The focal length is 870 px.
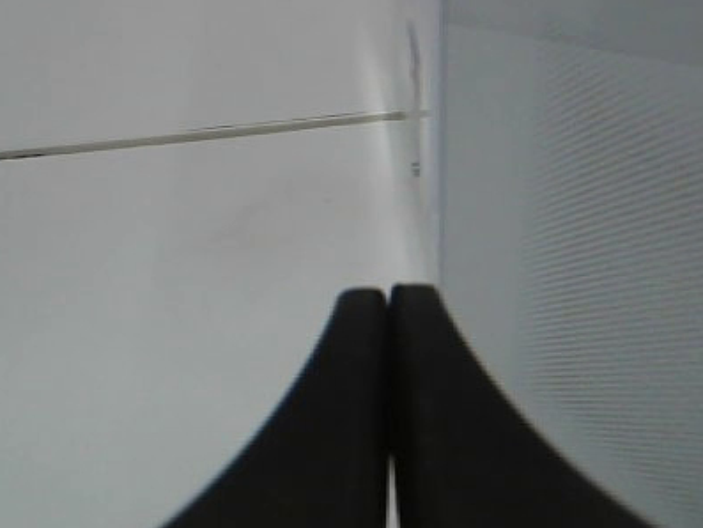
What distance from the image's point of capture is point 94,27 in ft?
2.277

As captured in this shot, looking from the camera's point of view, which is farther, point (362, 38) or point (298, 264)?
point (362, 38)

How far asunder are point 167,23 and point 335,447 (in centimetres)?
66.0

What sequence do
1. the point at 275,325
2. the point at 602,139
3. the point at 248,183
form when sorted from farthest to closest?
the point at 248,183
the point at 275,325
the point at 602,139

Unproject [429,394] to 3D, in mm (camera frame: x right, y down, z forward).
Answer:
(8, 13, 91)

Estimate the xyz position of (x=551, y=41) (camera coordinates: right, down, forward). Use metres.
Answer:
(0.055, -0.061, 0.232)

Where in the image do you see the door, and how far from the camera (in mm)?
(675, 225), 223 mm

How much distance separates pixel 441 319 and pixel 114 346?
358 mm

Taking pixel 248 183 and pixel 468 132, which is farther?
pixel 248 183

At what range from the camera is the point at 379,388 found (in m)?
0.095

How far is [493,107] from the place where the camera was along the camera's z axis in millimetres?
271

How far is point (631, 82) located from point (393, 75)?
402 mm

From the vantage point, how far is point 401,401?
0.097 meters

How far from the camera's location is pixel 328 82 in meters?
0.606

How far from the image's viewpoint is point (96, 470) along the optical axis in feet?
1.268

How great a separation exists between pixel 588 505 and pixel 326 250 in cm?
40.9

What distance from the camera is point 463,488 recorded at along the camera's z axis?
2.93 inches

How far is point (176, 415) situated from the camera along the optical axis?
0.404 meters
